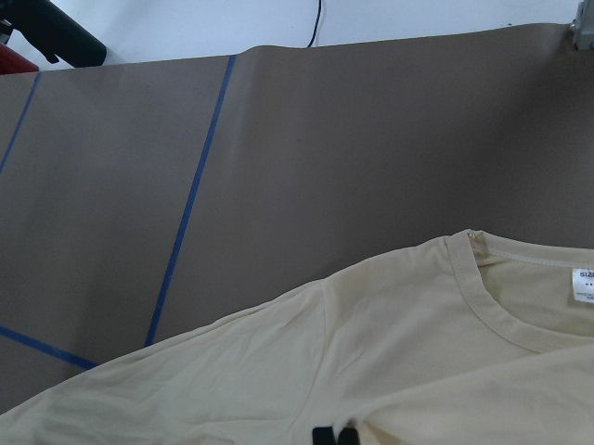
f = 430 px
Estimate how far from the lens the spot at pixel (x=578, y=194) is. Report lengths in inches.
13.1 inches
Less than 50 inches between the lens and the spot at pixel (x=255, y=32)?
yes
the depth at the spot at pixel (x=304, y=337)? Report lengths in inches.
15.3 inches
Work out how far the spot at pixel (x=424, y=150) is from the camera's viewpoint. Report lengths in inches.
15.5 inches
